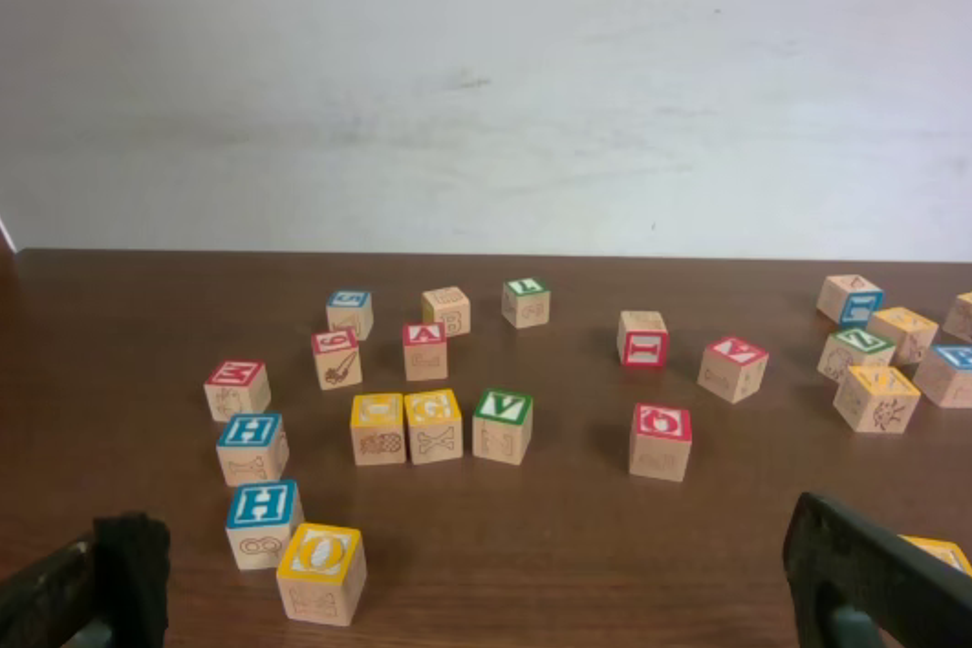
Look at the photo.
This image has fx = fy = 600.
- How big is the gap between the gripper tips and the yellow block @ (321, 550)? Answer in a sentence.
- I'd put it at 191 mm.
